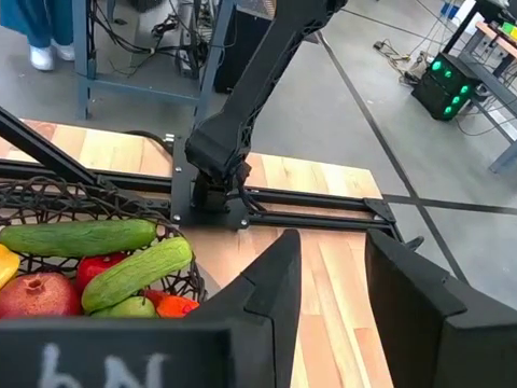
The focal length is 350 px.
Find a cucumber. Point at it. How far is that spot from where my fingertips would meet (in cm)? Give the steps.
Where the fingertips would meet: pixel (328, 252), depth: about 10.9 cm
Cucumber: pixel (77, 238), depth: about 38.4 cm
Ahead = object depth - fingertip depth = 38.4 - 10.9 = 27.5 cm
Right of the fingertips: about -25.5 cm
Down from the fingertips: about 3.2 cm
Straight-line distance = sqrt(ahead^2 + right^2 + down^2) = sqrt(27.5^2 + (-25.5)^2 + 3.2^2) = 37.6 cm
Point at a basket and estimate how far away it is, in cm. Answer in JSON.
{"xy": [41, 199], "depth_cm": 41.6}
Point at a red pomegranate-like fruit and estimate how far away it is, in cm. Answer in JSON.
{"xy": [39, 294], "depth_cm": 32.6}
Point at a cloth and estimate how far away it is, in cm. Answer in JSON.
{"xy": [39, 17], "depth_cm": 173.3}
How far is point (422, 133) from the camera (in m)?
3.207
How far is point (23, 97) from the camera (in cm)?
171.8
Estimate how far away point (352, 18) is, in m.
5.009
